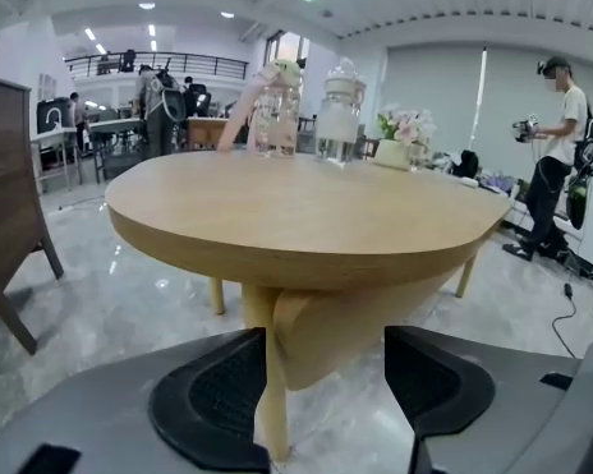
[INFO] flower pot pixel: <404, 139>
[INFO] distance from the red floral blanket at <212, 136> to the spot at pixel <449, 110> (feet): not in frame
